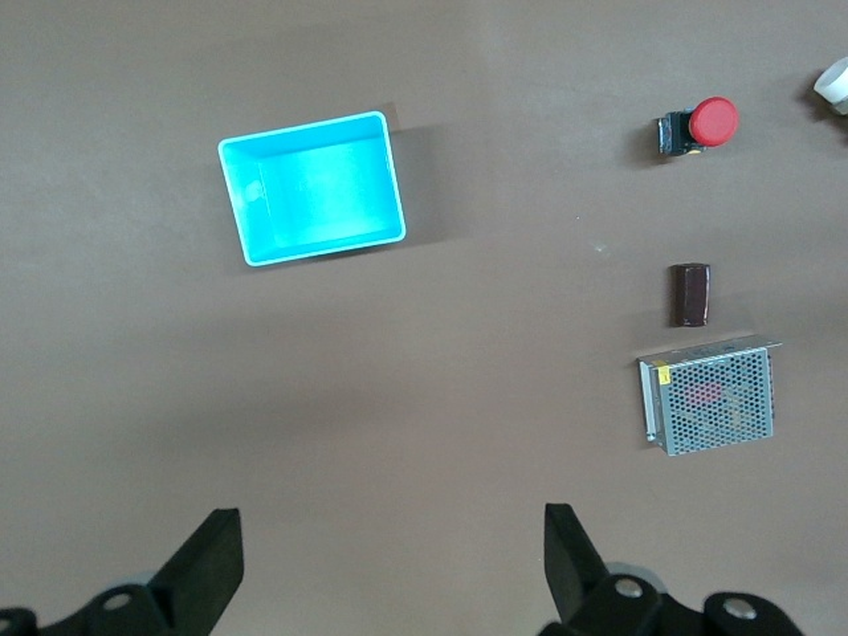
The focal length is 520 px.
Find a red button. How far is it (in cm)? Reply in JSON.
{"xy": [713, 122], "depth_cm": 42.2}
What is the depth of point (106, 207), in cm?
51.2
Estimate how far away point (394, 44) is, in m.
0.480
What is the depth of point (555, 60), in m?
0.482
